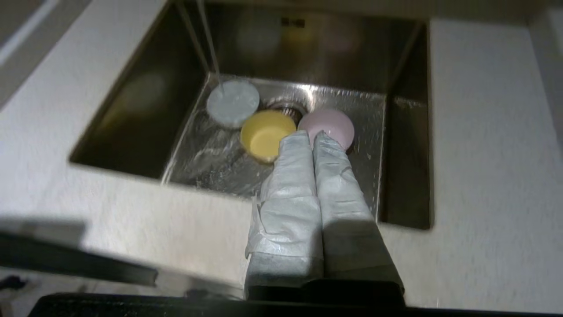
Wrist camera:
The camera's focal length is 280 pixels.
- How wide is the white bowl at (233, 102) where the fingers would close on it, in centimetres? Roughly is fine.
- roughly 12 centimetres
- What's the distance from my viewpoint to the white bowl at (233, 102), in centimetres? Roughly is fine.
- roughly 61 centimetres
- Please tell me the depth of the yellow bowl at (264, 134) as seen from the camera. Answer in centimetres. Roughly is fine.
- roughly 59 centimetres
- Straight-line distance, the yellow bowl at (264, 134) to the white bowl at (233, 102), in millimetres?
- roughly 100 millimetres
